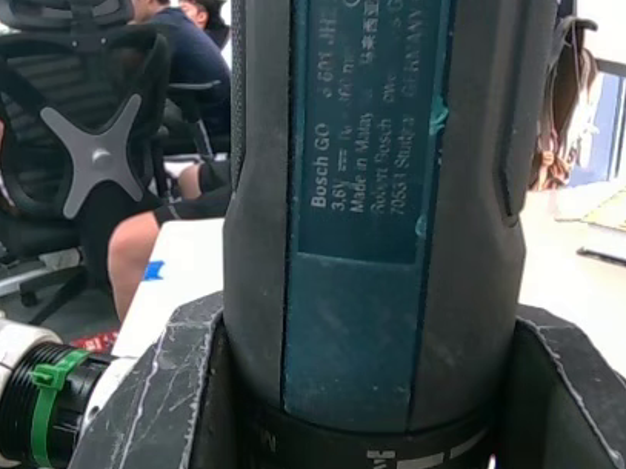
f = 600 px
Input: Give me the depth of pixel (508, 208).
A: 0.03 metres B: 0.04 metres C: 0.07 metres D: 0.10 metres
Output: C
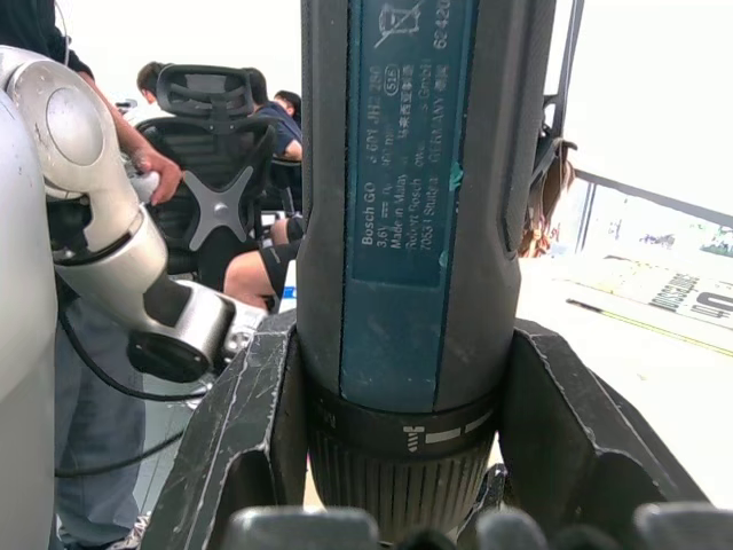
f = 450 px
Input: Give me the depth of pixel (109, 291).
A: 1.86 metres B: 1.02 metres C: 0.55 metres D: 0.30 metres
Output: D
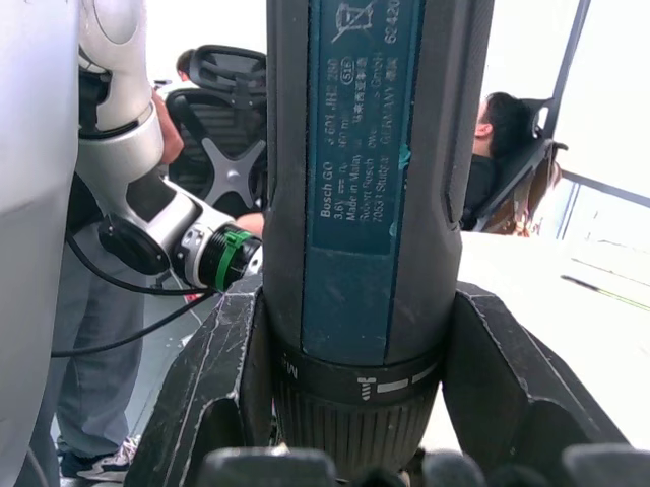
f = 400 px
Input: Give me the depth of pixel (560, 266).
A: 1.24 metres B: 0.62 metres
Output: B
